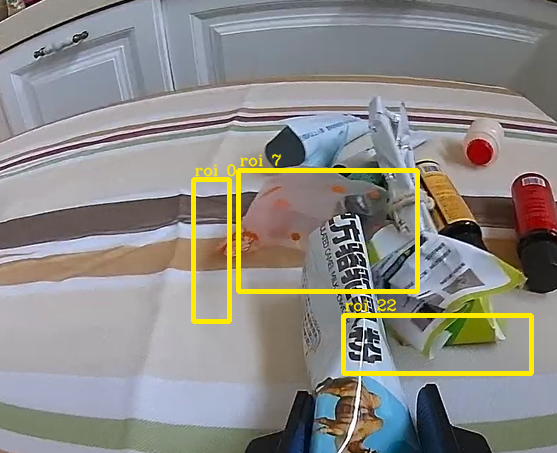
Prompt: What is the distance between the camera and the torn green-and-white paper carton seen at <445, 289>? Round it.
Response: 5 inches.

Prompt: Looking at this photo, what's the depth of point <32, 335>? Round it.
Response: 6 inches.

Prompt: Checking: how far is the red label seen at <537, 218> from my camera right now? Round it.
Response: 6 inches.

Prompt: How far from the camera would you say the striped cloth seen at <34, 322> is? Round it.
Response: 7 inches.

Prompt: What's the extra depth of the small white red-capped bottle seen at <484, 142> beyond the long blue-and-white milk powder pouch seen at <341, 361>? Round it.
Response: 5 inches.

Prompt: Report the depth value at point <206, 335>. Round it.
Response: 6 inches.

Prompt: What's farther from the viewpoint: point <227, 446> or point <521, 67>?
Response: Point <521, 67>.

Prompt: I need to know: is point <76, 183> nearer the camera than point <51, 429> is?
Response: No.

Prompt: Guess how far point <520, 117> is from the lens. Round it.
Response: 12 inches.

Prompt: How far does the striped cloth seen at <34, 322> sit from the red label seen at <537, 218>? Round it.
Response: 10 inches.

